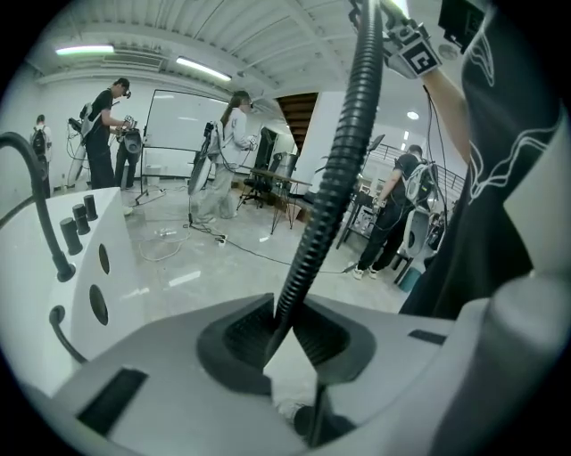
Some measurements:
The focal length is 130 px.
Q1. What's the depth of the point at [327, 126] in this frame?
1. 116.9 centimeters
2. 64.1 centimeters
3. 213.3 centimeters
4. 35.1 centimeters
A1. 3. 213.3 centimeters

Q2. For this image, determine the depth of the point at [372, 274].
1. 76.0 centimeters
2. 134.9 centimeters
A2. 2. 134.9 centimeters

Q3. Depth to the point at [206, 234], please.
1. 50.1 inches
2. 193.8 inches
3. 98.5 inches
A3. 1. 50.1 inches

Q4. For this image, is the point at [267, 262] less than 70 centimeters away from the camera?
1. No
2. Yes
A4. 1. No

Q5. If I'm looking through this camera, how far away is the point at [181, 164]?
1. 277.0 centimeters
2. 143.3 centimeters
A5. 1. 277.0 centimeters

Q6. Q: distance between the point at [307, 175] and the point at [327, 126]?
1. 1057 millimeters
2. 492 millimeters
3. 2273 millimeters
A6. 1. 1057 millimeters

